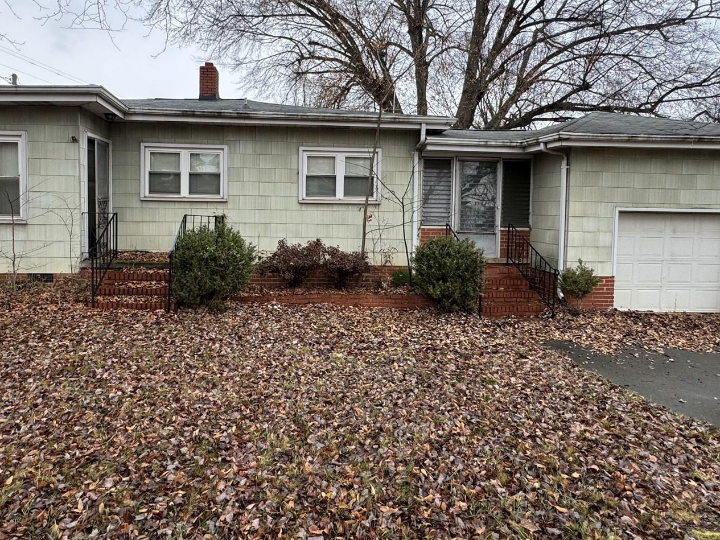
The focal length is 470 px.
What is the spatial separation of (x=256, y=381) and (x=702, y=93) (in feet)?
56.3

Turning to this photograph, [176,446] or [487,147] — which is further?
[487,147]

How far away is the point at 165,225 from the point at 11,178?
9.04 feet

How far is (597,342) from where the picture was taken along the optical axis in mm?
7580

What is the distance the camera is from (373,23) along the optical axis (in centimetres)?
1392

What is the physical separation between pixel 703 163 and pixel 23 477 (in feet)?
35.7

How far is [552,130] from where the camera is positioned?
9.29 meters

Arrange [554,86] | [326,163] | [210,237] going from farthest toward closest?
1. [554,86]
2. [326,163]
3. [210,237]

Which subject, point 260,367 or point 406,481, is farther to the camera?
point 260,367

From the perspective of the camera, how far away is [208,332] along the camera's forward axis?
259 inches

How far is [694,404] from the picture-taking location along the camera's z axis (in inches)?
217

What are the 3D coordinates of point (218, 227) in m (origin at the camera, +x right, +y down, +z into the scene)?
(-2.49, -0.78, 7.96)

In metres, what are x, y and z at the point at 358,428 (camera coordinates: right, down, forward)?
(-0.04, 1.34, 4.26)

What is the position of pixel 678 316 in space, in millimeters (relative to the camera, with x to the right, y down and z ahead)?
(5753, 769, 9228)

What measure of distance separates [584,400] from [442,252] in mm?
3591

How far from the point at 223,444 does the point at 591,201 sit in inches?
309

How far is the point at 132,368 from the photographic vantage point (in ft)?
17.0

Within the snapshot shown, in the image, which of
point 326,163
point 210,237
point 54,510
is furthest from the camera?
point 326,163

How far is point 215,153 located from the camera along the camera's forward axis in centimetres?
914

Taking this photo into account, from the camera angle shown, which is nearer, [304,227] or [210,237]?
[210,237]

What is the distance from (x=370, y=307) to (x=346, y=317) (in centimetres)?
86

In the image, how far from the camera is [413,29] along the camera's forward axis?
16.4 metres

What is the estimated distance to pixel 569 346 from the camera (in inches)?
288
